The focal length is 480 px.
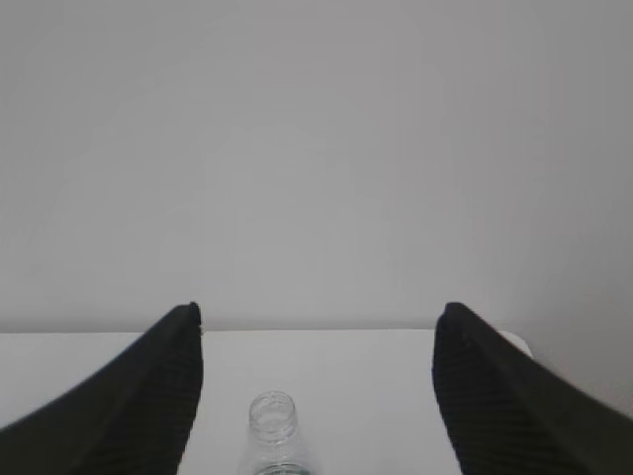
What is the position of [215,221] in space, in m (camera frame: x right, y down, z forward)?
(-0.119, 0.002, 0.557)

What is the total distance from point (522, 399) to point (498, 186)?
476mm

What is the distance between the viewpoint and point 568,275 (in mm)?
571

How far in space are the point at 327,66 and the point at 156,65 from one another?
0.163m

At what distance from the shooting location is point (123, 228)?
0.566 m

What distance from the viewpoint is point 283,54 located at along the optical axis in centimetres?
45.8

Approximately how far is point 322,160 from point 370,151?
2.00 inches

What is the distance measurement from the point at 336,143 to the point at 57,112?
283 millimetres

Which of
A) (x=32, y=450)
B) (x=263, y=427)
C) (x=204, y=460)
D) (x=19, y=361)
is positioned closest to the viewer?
(x=32, y=450)

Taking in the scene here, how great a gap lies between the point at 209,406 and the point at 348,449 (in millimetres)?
155

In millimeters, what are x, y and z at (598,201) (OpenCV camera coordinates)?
(299, -20, 522)

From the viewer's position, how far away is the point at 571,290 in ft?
1.906

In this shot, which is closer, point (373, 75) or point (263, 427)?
point (263, 427)

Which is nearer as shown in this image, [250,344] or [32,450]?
[32,450]

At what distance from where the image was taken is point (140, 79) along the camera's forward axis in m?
0.473

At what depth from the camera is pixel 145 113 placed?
49.0 centimetres

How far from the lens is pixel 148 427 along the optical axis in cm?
8.4

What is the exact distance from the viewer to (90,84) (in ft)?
1.565

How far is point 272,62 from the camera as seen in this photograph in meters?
0.462

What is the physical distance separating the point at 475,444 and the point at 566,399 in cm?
2.4

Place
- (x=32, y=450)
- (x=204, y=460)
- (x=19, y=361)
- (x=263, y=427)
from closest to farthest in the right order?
(x=32, y=450)
(x=263, y=427)
(x=204, y=460)
(x=19, y=361)

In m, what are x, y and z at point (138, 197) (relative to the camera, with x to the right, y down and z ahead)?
(-0.201, -0.025, 0.543)
